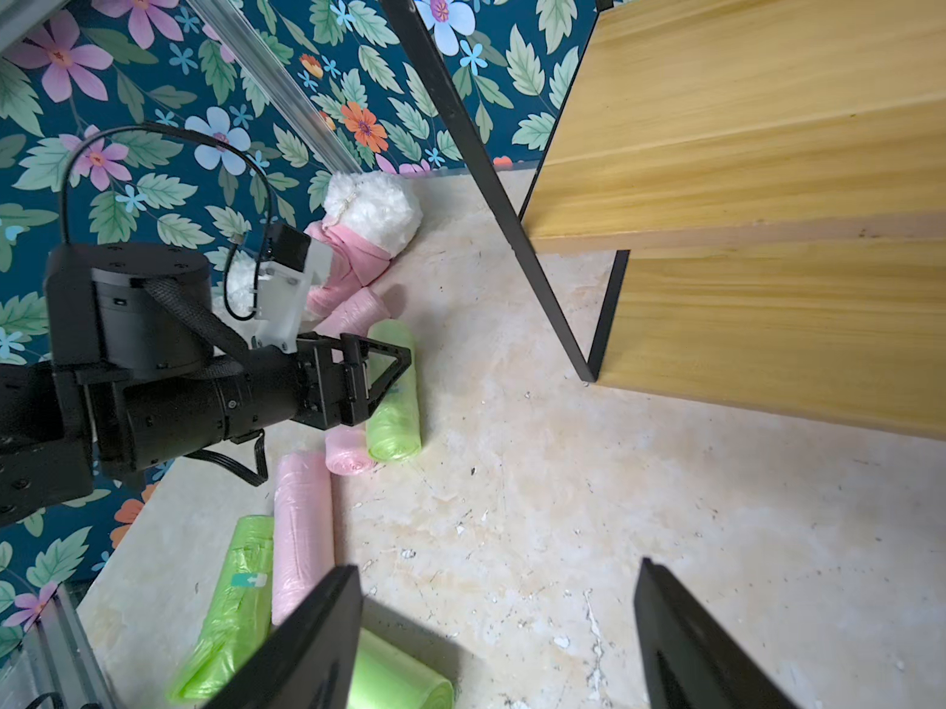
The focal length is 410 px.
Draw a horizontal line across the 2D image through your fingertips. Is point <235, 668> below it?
Yes.
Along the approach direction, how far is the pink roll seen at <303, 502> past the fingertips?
Approx. 21.5 cm.
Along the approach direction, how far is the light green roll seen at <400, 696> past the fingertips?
Approx. 7.8 cm.
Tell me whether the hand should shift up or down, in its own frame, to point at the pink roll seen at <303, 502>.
Down.
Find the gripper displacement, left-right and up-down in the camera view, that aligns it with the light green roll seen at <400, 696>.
Left by 5.6 cm / down by 20.8 cm.
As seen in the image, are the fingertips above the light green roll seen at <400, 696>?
Yes.
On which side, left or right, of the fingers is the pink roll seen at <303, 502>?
Left.
